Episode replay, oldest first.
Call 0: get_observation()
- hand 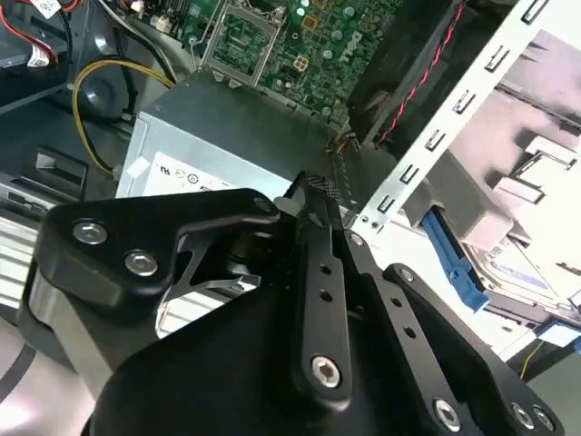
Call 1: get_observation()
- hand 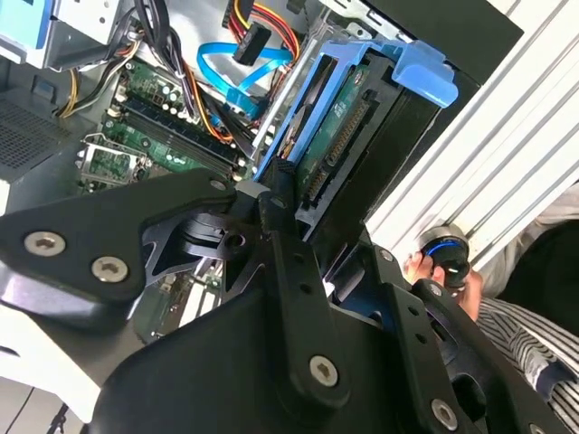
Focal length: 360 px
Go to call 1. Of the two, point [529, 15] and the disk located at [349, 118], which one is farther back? I think point [529, 15].
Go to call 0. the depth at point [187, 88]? It's 255mm away.
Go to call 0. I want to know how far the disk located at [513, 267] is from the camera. Approximately 309mm.
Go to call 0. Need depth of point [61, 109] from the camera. It's 335mm away.
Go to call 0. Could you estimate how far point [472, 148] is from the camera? Point [472, 148] sits about 358mm away.
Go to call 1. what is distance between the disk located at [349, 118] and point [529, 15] I'd say 370mm.
